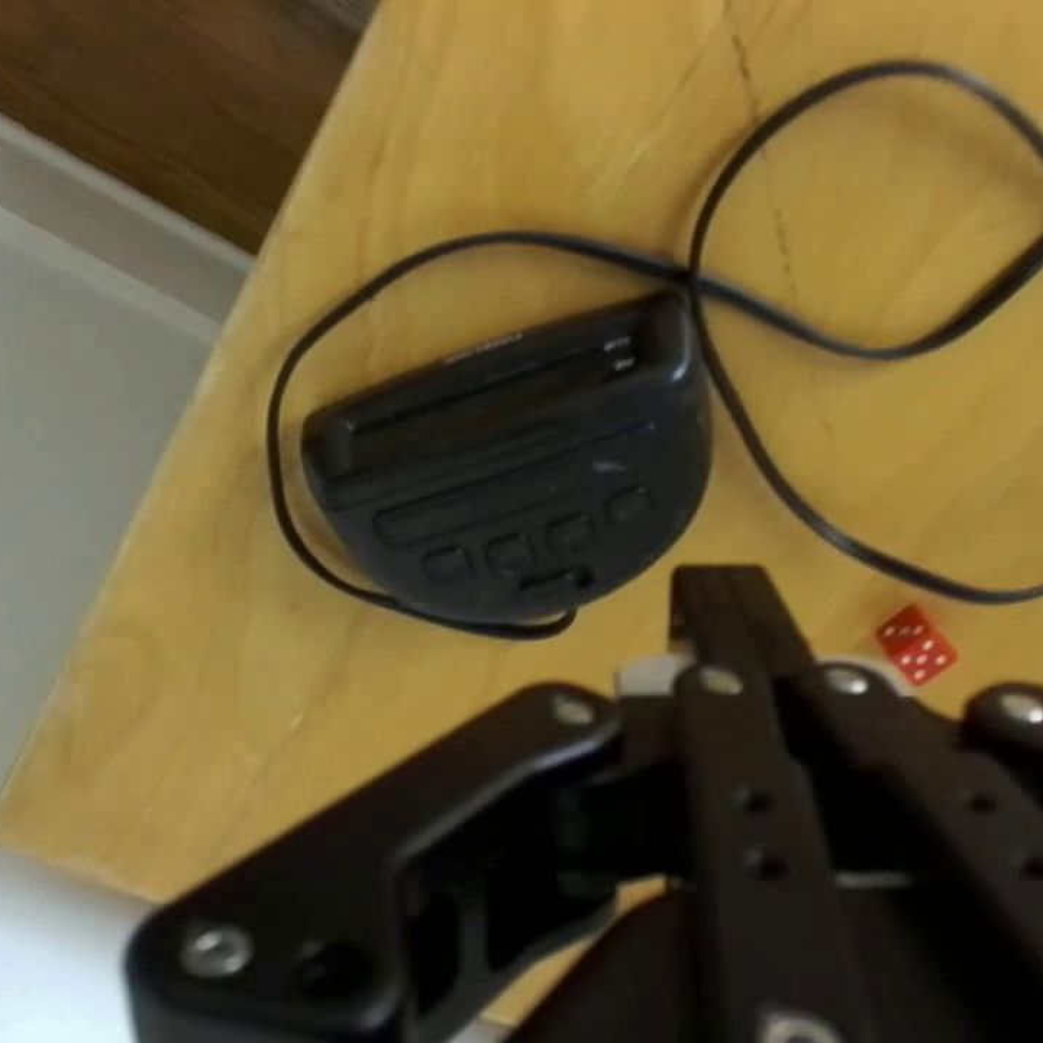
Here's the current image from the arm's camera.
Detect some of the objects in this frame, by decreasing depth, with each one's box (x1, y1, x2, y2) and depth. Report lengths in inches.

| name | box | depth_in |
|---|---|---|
| red die | [878, 606, 958, 685] | 12.2 |
| black electronic device | [303, 293, 711, 623] | 9.7 |

